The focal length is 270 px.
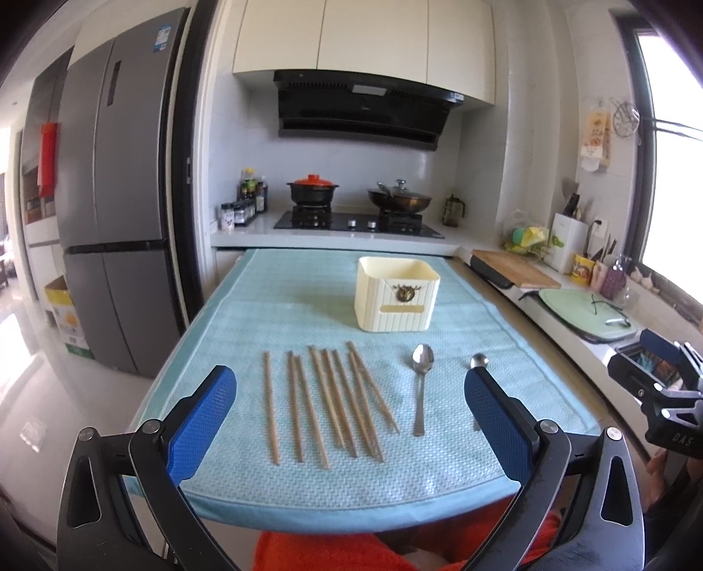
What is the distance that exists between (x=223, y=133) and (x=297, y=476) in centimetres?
120.8

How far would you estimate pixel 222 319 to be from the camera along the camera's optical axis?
54.6 centimetres

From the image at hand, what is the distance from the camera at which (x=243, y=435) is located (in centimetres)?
30.4

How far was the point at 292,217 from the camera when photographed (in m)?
1.186

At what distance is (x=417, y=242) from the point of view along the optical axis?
1038mm

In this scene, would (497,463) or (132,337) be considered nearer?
(497,463)

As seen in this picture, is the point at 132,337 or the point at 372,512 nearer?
the point at 372,512

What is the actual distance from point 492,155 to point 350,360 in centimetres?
121.1

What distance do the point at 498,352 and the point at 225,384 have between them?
0.561 m

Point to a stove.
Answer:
(358, 222)

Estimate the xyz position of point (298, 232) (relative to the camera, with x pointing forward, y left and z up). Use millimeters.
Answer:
(1032, 201, 229)

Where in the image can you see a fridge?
[114,198]

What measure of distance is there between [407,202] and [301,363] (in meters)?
0.934

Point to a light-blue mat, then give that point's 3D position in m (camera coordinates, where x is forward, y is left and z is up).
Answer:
(286, 308), at (0.623, 0.148, -0.040)

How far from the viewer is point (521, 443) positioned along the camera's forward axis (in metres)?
0.060

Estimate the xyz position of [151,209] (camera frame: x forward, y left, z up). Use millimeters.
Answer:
(813, 770, 318)

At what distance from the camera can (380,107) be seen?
3.689 feet

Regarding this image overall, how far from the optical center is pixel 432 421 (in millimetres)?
354

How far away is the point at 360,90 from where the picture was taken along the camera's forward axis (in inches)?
39.94

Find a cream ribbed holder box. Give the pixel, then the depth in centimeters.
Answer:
(396, 294), 52.1 centimeters
